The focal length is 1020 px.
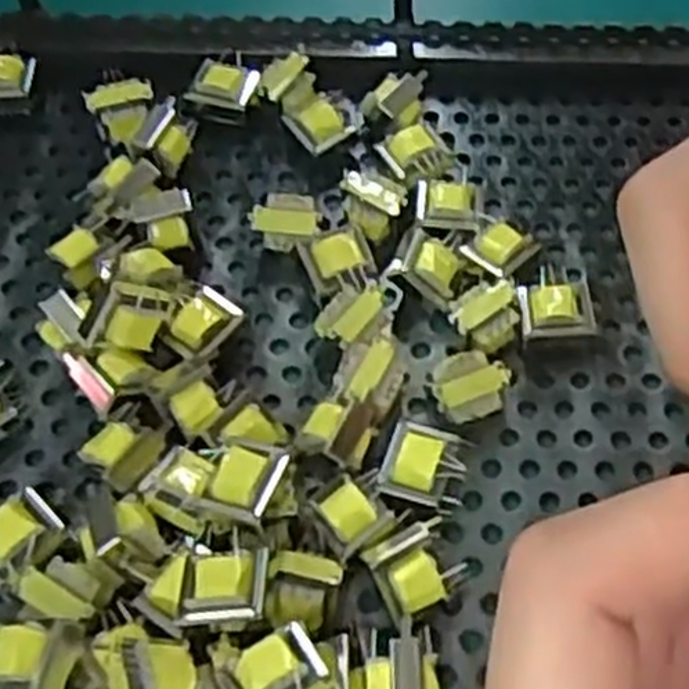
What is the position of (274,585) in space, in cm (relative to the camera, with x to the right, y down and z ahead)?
(-1.6, 5.5, 24.8)

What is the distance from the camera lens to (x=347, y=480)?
10.22 inches

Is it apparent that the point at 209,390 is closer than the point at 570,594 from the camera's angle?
No

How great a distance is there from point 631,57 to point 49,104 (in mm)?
194

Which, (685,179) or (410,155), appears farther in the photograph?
(410,155)

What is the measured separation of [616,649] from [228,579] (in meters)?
0.12

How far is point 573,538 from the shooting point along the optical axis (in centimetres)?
13.8

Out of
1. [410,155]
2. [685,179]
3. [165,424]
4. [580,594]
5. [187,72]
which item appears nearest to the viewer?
[580,594]

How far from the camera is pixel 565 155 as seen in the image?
32.3cm

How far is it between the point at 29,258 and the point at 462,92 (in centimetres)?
14.6

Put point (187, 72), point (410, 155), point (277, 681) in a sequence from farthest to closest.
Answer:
point (187, 72) → point (410, 155) → point (277, 681)

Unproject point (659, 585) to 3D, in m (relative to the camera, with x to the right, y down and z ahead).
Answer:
(0.042, 0.032, 0.136)

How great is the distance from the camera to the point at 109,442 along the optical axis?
267 millimetres

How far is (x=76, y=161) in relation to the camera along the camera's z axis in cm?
33.4

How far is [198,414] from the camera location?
27.1 centimetres

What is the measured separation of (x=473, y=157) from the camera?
0.32m

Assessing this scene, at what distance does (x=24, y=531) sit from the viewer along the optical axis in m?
0.26

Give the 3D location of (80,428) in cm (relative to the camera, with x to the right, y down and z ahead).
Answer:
(-7.0, 2.2, 28.8)

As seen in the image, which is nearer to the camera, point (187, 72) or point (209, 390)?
point (209, 390)

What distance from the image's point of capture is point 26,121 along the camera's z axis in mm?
343

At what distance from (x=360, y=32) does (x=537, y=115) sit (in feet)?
0.22

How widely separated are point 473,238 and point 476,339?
3.3 centimetres

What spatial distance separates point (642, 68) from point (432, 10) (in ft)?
1.55
